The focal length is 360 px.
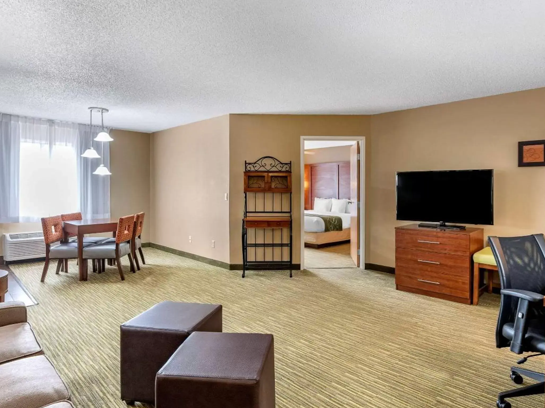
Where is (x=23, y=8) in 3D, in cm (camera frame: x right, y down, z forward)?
(-158, -125, 255)

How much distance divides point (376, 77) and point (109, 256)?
13.4ft

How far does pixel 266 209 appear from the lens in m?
5.72

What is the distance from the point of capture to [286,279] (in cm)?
504

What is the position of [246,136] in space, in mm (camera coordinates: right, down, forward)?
(-375, -1032, 5645)

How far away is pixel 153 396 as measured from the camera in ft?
6.87

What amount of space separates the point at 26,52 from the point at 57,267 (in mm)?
3398

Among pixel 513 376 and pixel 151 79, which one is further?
pixel 151 79

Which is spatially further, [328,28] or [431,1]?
[328,28]

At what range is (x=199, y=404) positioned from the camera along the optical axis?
4.95ft

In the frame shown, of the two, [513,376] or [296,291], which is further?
[296,291]

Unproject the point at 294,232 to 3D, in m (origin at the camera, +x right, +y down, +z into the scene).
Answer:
(0.36, 0.45, 5.56)

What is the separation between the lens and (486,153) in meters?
4.19

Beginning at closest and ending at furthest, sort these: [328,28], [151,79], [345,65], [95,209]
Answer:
[328,28]
[345,65]
[151,79]
[95,209]

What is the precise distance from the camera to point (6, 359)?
176 cm

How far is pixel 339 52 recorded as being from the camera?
302 centimetres

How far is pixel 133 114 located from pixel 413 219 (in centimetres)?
450

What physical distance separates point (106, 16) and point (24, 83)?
2.38 m

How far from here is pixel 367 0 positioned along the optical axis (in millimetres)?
2195

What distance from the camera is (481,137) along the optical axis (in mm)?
4224

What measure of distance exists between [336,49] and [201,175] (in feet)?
12.8

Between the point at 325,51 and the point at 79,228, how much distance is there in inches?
153

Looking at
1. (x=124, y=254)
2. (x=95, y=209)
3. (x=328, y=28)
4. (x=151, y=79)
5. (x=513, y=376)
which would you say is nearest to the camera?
(x=513, y=376)
